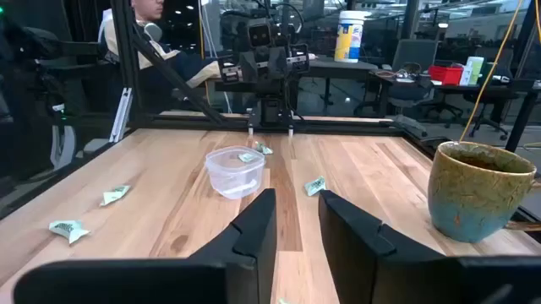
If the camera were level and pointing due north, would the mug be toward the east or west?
east

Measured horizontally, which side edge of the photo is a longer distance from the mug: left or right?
left

